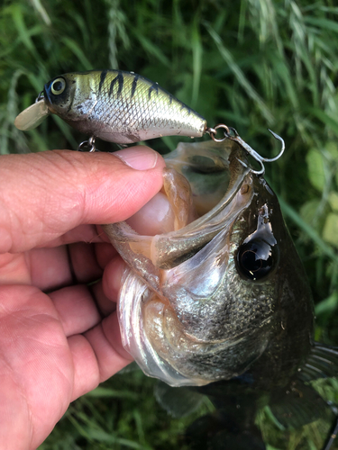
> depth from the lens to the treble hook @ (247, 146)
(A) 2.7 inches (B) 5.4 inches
B
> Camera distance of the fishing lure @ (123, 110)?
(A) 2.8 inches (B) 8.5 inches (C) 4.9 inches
C
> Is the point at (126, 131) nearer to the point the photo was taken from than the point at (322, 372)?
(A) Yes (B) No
A
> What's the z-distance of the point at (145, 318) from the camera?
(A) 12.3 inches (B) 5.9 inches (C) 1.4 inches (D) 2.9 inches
B
